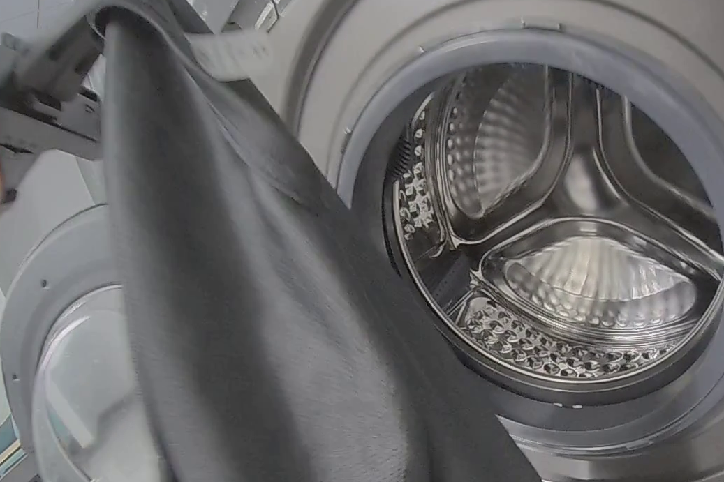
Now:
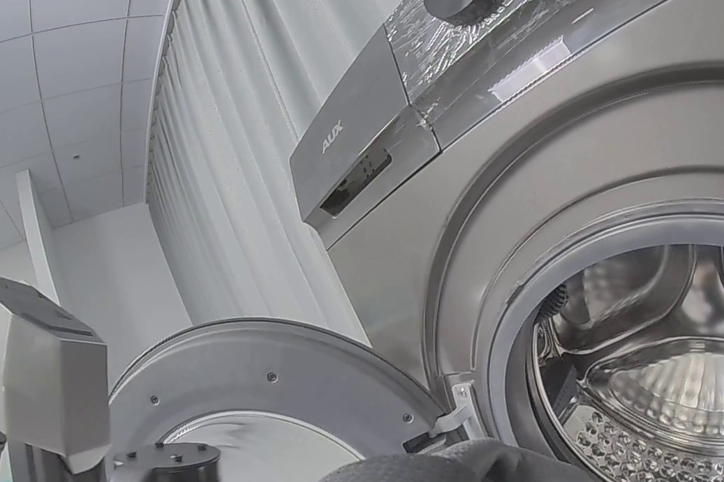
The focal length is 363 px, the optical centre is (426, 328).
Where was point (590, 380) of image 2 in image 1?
[485, 271]
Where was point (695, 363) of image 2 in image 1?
[582, 251]
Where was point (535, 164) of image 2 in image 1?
[355, 15]
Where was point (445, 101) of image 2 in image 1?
out of view
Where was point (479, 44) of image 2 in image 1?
out of view
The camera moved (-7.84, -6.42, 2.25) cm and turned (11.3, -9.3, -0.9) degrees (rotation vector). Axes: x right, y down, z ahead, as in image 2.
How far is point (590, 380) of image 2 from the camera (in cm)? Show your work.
Match in image 1: (485, 271)
Lens distortion: too large to triangulate
Depth by eye ≈ 58.3 cm
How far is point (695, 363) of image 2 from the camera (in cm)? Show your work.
Match in image 1: (582, 251)
Lens distortion: too large to triangulate
Depth by eye ≈ 44.6 cm
